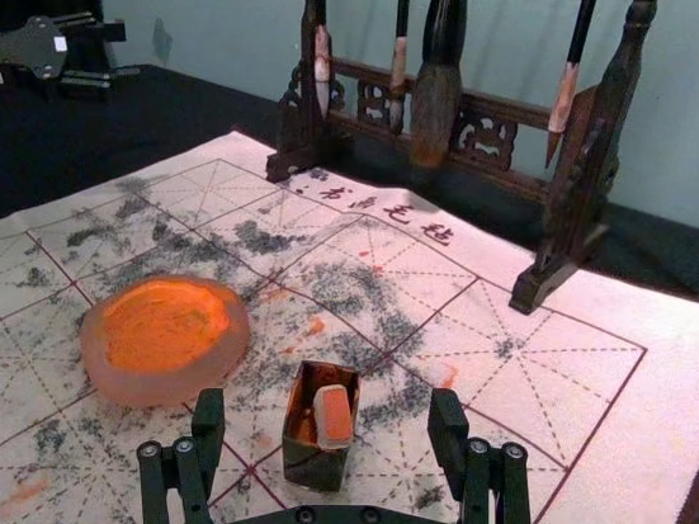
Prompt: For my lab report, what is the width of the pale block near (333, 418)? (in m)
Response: 0.013 meters.

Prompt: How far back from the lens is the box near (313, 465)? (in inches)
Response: 7.8 inches.

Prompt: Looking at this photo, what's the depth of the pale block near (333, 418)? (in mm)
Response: 182 millimeters.

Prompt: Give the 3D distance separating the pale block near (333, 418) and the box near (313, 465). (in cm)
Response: 3.1 centimeters.

